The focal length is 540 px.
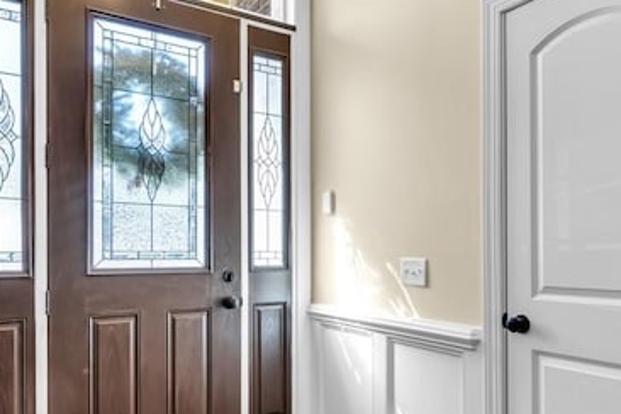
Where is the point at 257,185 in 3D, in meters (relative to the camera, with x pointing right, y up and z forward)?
(-0.28, 0.10, 2.88)

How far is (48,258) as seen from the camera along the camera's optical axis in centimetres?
232

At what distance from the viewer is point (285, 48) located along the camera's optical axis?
3020 mm

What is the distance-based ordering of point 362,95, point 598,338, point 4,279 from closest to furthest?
point 598,338, point 4,279, point 362,95

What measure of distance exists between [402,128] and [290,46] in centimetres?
97

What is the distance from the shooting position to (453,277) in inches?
82.2

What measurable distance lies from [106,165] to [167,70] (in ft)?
1.80

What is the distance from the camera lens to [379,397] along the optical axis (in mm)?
2409

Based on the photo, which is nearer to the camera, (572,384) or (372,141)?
(572,384)

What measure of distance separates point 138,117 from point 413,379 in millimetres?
1712

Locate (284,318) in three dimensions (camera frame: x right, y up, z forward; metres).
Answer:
(-0.14, -0.60, 2.89)

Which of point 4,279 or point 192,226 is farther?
point 192,226

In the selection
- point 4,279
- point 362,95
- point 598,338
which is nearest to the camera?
point 598,338

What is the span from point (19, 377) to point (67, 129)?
106 cm

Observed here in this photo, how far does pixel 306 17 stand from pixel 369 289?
5.03 ft

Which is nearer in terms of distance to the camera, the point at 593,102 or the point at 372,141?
the point at 593,102

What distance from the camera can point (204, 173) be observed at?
8.94ft

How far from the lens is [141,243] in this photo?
254 centimetres

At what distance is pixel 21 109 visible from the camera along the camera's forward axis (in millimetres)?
2333

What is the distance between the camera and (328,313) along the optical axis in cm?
275

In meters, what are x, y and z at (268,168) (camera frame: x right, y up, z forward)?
(-0.22, 0.19, 2.92)

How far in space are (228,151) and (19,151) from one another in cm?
92

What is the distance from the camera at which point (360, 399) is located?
8.33 ft
